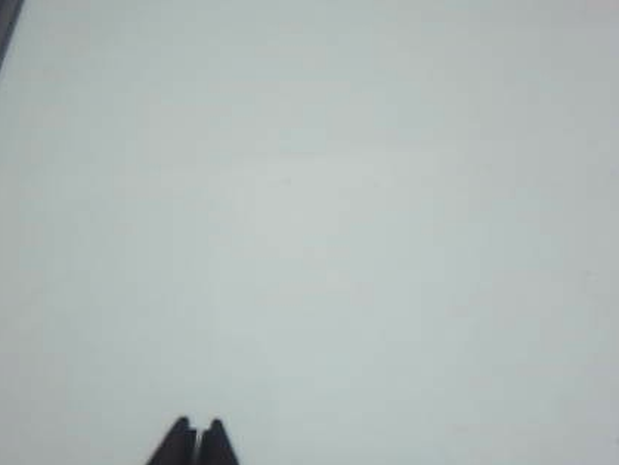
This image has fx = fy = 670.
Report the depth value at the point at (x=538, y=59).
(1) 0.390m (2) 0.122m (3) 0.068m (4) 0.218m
1
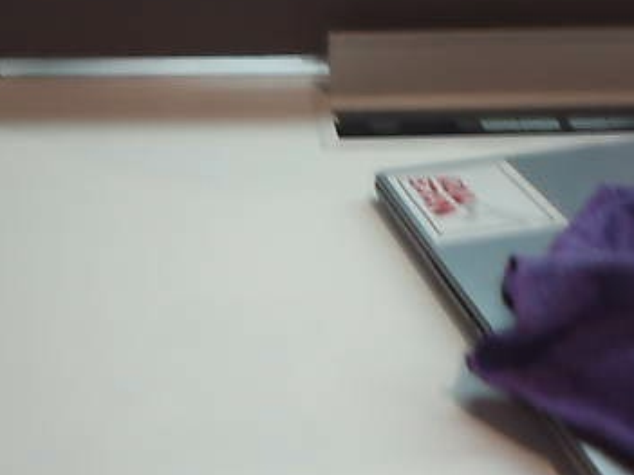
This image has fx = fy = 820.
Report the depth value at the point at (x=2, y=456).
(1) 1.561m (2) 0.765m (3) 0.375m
3
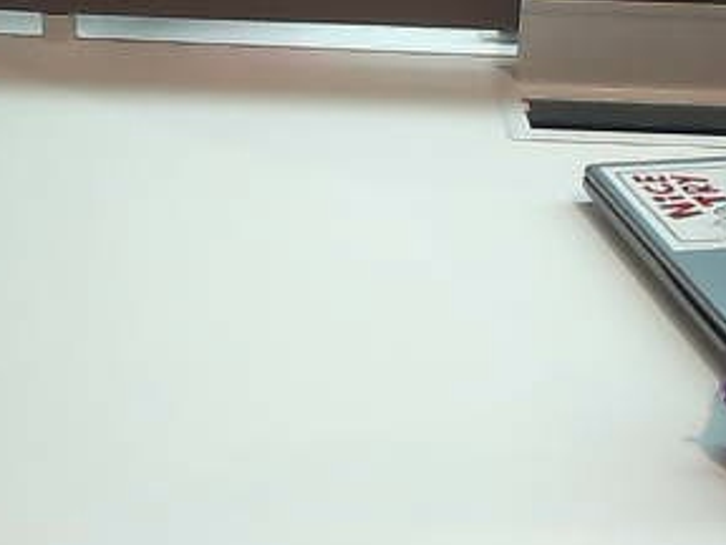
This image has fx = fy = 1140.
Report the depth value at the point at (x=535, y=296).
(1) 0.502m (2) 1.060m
1
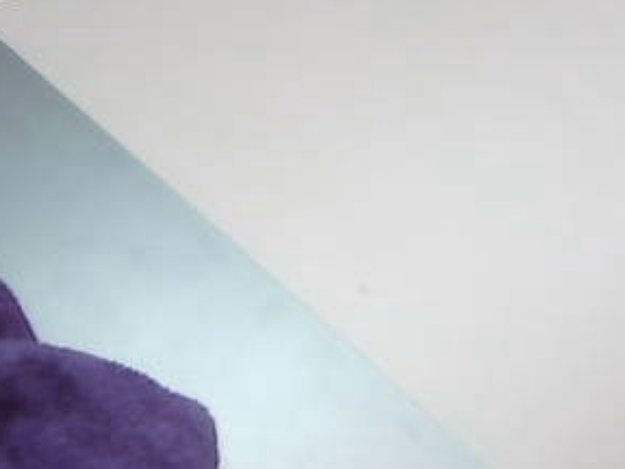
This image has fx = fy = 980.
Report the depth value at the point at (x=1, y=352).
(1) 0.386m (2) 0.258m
2
